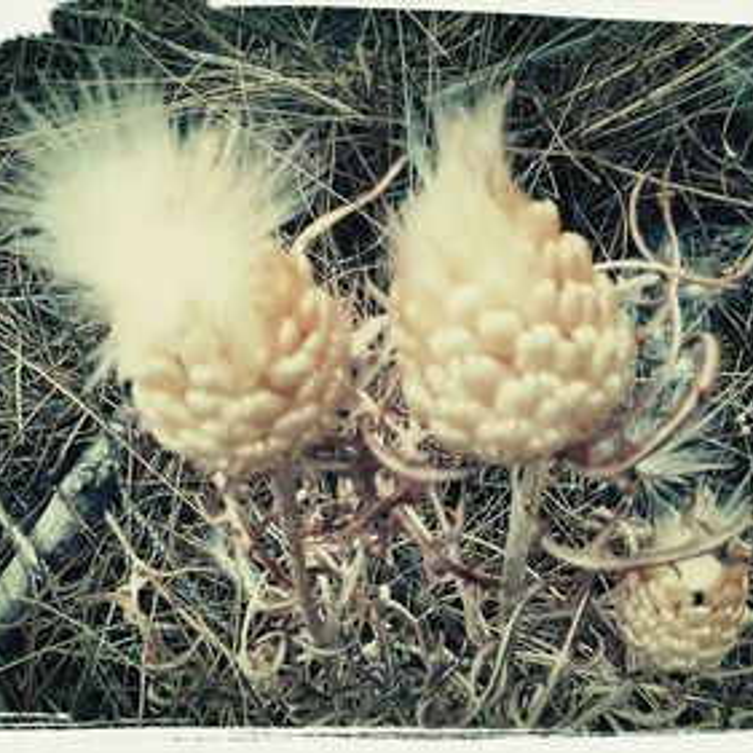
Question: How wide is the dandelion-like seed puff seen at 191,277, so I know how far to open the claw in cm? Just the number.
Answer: 3.4

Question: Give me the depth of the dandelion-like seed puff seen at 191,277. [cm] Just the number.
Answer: 29.7

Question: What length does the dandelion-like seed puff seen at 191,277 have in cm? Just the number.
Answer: 5.5

